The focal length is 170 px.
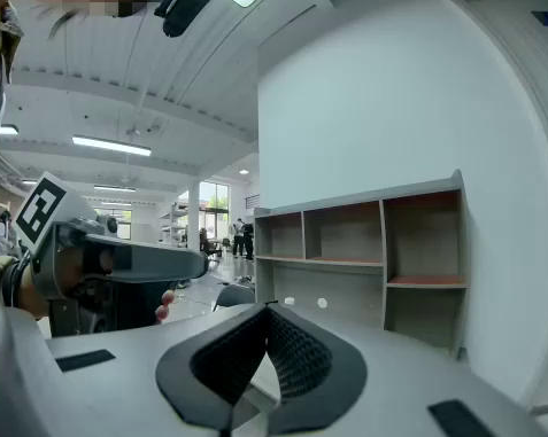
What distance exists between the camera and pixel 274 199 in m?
1.003

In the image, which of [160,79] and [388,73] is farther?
[160,79]

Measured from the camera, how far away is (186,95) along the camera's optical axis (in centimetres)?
169.9

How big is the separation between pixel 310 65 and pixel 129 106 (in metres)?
2.022

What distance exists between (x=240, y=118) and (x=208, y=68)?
0.919m

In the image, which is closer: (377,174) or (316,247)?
(377,174)

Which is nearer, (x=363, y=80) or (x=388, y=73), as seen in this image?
(x=388, y=73)

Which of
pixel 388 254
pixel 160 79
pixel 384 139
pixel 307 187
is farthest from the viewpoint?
pixel 160 79

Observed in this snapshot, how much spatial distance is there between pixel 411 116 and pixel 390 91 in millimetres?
161

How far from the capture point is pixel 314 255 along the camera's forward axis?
0.737 metres

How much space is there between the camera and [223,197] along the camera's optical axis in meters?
4.668

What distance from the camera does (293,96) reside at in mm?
926

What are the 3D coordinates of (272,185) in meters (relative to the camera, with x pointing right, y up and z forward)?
(-0.006, 0.197, 1.011)

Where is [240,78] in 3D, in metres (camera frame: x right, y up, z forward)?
(-0.358, 1.539, 1.567)

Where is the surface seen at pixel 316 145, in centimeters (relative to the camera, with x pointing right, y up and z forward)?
(21.5, 36.9, 81.9)

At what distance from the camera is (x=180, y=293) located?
118.19 inches

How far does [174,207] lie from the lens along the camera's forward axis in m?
3.902

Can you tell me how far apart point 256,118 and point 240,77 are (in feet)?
2.476

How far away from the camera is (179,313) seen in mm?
2232

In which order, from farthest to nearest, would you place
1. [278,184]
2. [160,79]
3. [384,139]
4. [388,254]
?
[160,79] > [278,184] > [384,139] > [388,254]

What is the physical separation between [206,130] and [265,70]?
166.4cm

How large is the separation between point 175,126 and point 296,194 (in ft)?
8.088

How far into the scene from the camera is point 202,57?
1.241 m
